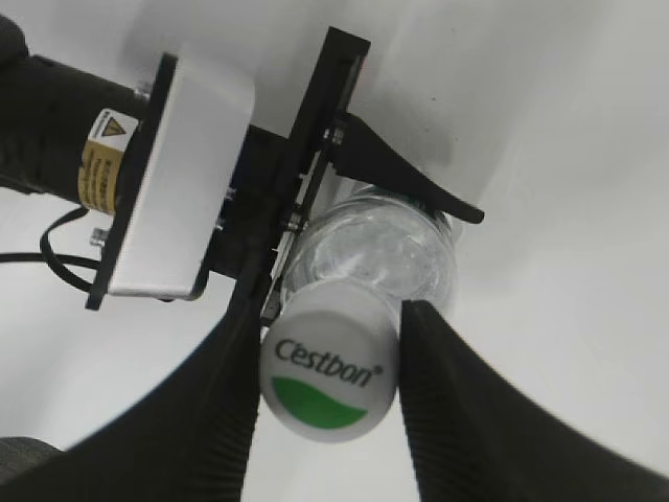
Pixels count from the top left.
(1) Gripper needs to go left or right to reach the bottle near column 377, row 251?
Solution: right
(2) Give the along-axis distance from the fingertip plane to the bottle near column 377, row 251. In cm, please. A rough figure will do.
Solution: about 4 cm
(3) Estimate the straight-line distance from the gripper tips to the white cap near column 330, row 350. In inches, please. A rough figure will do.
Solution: about 1 in
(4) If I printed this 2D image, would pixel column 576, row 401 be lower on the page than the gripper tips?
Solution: yes
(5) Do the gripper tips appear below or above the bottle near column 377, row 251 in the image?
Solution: below
